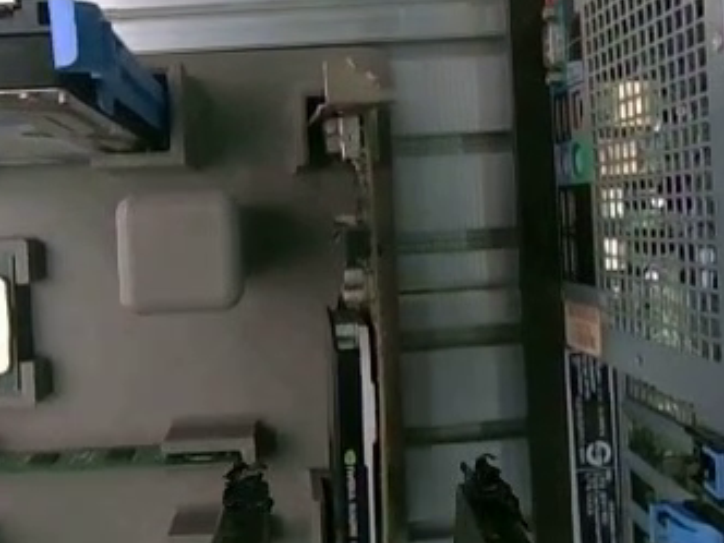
The gpu at <360, 391> has a depth from the camera of 10.8 inches.
The 3D distance between the gpu at <360, 391> and point <9, 27> comes to 5.9 inches.
Measured from the camera, point <441, 380> is 14.2 inches away.
The distance from the camera to point <367, 38> is 13.8 inches.
Between point <596, 225> and point <9, 27>, the one more in the foreground is point <9, 27>.
The distance between the camera and point <284, 356> comes out to 13.7 inches.
